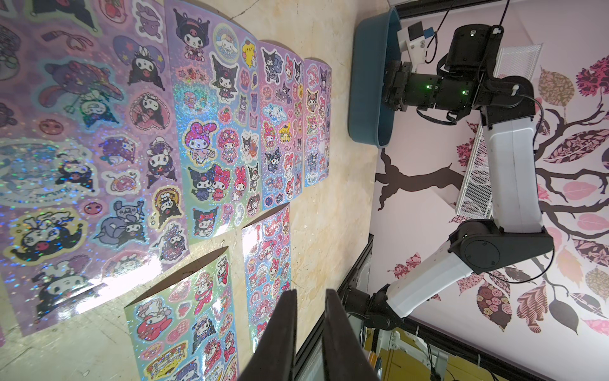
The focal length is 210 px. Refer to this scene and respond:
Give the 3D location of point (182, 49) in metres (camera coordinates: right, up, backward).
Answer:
(-0.086, 0.086, -0.146)

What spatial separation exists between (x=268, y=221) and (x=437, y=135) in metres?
0.678

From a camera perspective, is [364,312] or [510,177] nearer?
[510,177]

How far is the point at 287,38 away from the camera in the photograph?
245 mm

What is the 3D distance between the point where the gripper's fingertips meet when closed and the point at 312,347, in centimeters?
44.7

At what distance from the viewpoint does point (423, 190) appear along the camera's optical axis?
0.748 metres

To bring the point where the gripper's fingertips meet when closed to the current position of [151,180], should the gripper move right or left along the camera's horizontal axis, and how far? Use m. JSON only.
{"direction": "left", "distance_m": 0.103}

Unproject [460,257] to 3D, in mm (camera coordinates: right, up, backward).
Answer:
(284, -129, -393)

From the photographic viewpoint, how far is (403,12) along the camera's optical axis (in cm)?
66.5

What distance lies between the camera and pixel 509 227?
0.363 m

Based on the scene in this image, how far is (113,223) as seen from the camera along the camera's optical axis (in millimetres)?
126

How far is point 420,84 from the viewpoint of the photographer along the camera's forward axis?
0.397m

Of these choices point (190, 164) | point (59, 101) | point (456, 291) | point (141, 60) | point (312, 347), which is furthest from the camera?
point (456, 291)

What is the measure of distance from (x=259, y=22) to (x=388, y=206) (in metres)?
0.749

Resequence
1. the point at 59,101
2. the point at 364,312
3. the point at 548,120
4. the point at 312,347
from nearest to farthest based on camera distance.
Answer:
the point at 59,101 → the point at 312,347 → the point at 364,312 → the point at 548,120

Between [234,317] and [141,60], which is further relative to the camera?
[234,317]

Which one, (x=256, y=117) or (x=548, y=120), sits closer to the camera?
(x=256, y=117)

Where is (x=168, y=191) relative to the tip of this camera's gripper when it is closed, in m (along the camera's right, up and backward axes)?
(-0.100, 0.044, -0.058)

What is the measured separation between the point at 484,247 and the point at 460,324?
0.591 meters

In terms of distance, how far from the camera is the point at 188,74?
152mm

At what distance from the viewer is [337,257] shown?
0.521 metres

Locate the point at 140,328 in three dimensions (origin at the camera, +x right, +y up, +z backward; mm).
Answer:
(-119, -98, -153)

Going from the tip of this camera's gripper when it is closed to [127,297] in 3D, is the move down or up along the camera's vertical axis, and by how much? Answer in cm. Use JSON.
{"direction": "down", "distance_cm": 2.1}

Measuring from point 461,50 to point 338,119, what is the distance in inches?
9.07

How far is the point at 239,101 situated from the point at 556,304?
0.988 metres

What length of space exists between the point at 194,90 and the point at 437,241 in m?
0.846

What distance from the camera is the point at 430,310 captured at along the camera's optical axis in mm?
804
